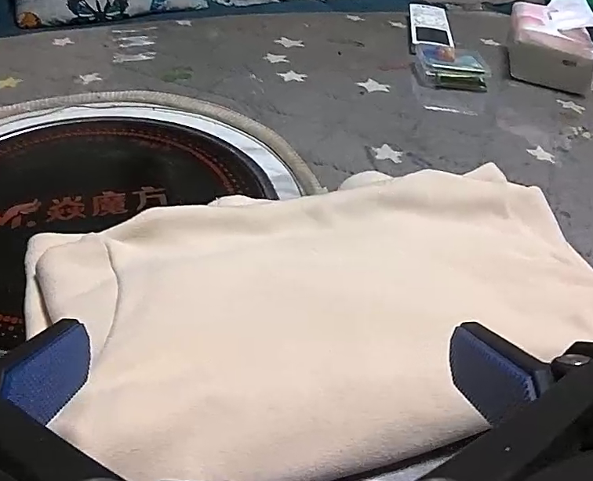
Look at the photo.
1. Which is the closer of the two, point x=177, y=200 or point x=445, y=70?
point x=177, y=200
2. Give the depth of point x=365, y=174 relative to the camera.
approx. 34.4 cm
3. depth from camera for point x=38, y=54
approx. 51.5 cm
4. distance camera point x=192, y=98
approx. 44.7 cm
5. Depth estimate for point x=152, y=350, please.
approx. 21.3 cm
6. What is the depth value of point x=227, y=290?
approx. 24.6 cm
